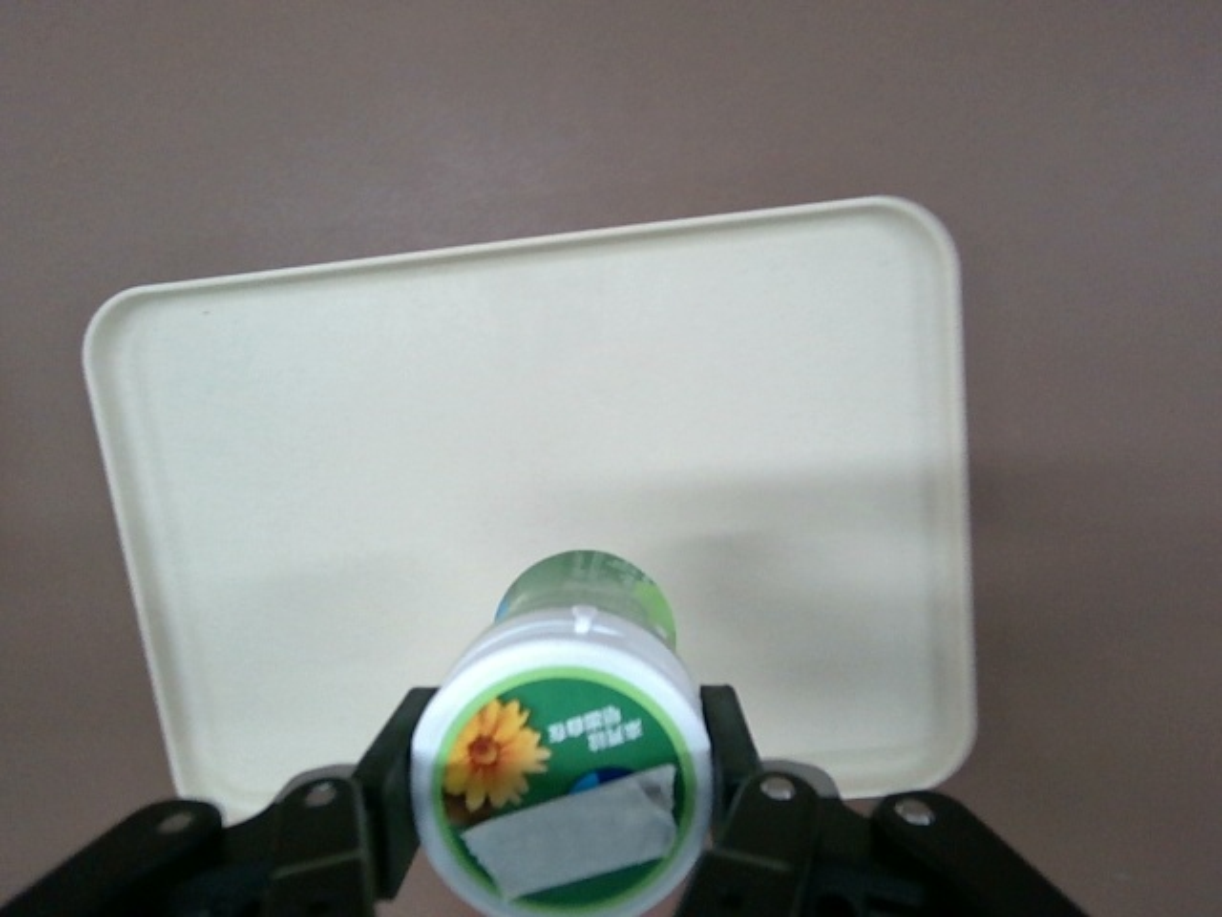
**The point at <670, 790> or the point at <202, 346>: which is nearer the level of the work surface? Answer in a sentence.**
The point at <202, 346> is lower.

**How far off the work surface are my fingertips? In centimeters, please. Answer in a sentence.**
The tips are 19 centimetres up.

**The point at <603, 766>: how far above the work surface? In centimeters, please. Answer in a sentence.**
Its height is 22 centimetres.

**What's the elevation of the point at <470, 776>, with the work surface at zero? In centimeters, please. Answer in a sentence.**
Its height is 22 centimetres.

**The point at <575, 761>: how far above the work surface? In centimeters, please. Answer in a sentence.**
Its height is 22 centimetres.

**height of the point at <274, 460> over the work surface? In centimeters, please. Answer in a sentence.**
Its height is 0 centimetres.

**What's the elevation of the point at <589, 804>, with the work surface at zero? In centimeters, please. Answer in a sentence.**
Its height is 22 centimetres.

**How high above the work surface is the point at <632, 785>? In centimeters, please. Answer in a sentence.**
Its height is 22 centimetres.

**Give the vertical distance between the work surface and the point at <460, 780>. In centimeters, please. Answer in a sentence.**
It's 22 centimetres up.

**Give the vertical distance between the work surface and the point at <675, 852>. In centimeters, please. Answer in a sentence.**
Its height is 22 centimetres.

